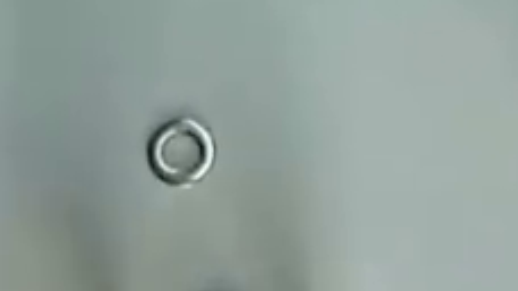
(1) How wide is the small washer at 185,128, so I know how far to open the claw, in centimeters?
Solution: Width-wise, the small washer at 185,128 comes in at 1.8 cm.
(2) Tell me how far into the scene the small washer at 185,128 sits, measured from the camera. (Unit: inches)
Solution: The range from the camera to the small washer at 185,128 is 5.3 in.
